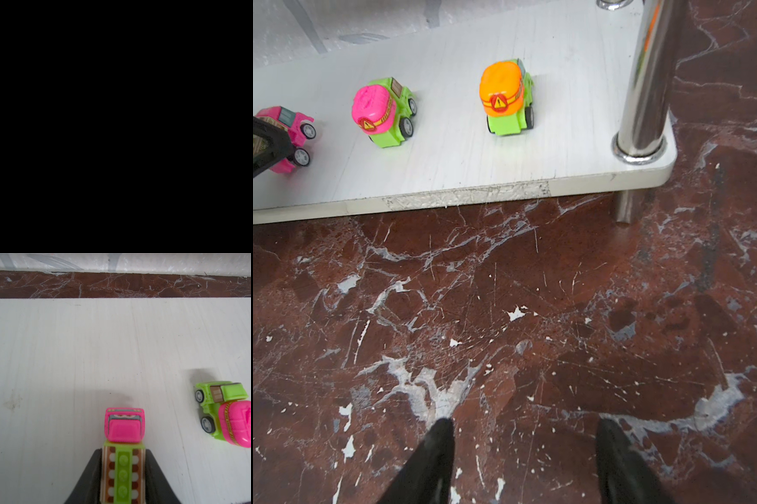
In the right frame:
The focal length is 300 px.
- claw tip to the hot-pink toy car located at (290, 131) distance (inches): 10.3
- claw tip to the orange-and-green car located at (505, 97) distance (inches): 6.4
